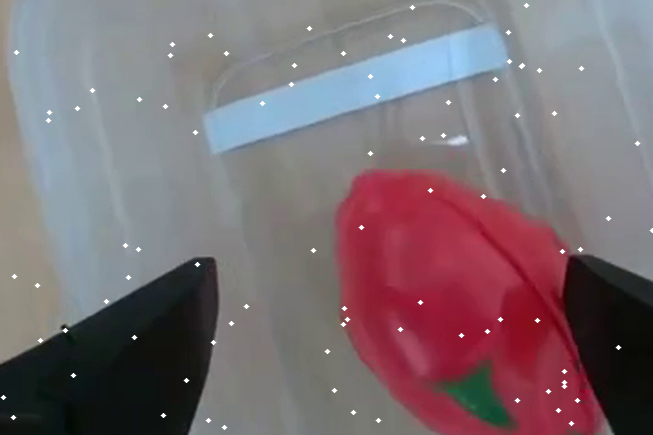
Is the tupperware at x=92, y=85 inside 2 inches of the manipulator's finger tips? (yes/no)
No
